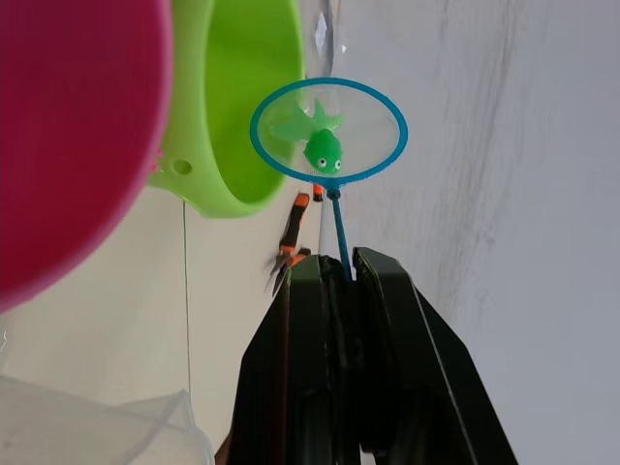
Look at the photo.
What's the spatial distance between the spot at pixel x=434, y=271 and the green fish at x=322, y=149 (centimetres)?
approx. 50.6 centimetres
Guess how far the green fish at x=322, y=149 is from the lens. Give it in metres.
approx. 0.173 metres
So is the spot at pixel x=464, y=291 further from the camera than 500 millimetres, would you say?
yes
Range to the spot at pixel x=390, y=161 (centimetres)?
approx. 17.8 centimetres
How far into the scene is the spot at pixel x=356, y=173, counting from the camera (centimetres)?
approx. 17.5 centimetres
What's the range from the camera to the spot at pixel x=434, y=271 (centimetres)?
approx. 62.6 centimetres
